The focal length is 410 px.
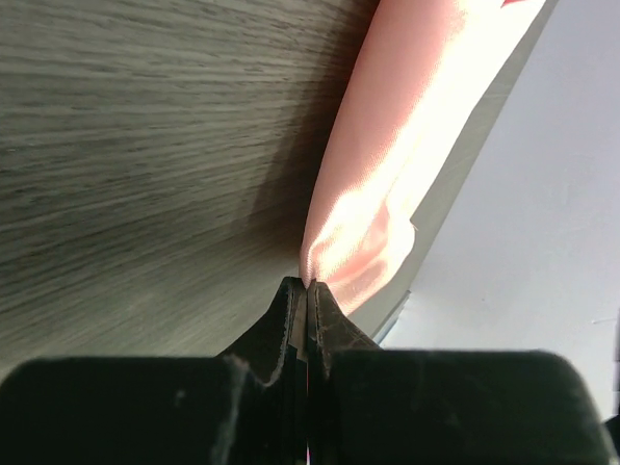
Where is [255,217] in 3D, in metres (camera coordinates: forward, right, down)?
(0.144, -0.019, -0.005)

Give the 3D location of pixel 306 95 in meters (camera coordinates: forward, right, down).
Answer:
(0.132, -0.001, -0.045)

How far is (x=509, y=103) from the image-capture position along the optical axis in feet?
2.190

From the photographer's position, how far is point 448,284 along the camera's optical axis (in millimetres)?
804

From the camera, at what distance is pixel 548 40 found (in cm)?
62.1

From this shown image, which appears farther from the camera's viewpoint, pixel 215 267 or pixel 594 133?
pixel 594 133

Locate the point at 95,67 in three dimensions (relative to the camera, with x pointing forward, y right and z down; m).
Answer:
(0.070, -0.037, -0.028)

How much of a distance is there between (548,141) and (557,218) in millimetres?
130

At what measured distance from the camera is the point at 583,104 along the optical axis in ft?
2.037

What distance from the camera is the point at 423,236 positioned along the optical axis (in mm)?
602

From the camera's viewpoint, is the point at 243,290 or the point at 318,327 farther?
the point at 243,290

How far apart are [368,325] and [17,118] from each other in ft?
1.737

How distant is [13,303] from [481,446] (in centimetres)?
8.6

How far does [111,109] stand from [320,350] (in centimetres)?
6.0

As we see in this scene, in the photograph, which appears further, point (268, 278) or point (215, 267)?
point (268, 278)

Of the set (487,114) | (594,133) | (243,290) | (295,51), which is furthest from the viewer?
(594,133)

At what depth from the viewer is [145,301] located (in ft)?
0.374

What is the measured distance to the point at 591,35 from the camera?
0.596m

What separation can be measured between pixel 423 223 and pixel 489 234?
27.1 cm

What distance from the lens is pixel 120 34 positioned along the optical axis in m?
0.071

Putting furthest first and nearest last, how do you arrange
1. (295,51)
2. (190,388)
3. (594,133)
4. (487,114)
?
(594,133), (487,114), (295,51), (190,388)

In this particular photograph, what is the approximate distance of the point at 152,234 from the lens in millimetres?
103

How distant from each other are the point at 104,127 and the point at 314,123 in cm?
8.3
